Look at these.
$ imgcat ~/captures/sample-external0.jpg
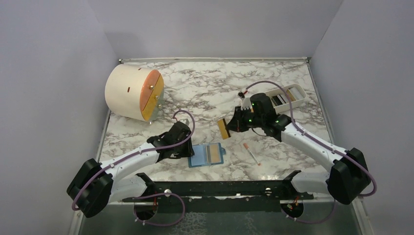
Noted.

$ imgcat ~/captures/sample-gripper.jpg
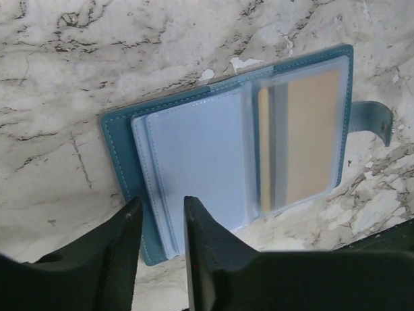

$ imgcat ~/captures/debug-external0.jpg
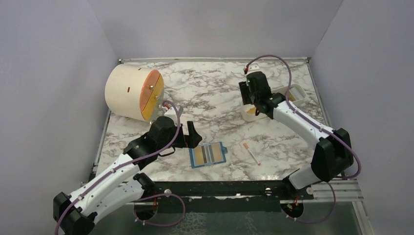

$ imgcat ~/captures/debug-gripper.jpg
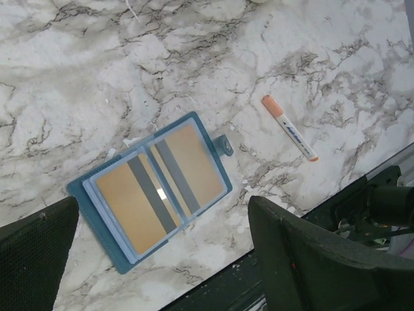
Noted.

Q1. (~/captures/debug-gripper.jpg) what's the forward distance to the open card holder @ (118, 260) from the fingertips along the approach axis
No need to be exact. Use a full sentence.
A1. Along the gripper's pointing direction, the open card holder @ (118, 260) lies ahead of the fingertips by 3 centimeters.

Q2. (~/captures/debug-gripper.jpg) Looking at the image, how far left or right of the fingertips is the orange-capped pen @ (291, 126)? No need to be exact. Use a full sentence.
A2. The left-right offset of the orange-capped pen @ (291, 126) with respect to the end effector is 16 centimeters right.

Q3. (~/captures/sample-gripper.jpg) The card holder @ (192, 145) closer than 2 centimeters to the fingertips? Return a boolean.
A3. false

